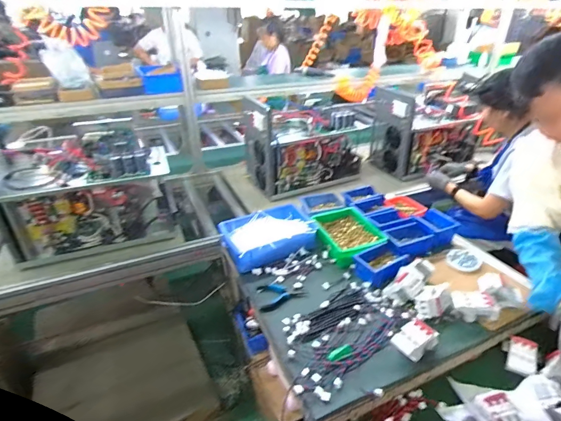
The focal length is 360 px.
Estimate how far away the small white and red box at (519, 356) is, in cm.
91.4
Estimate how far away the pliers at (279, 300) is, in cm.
110.6
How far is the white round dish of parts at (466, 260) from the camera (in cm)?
121.9
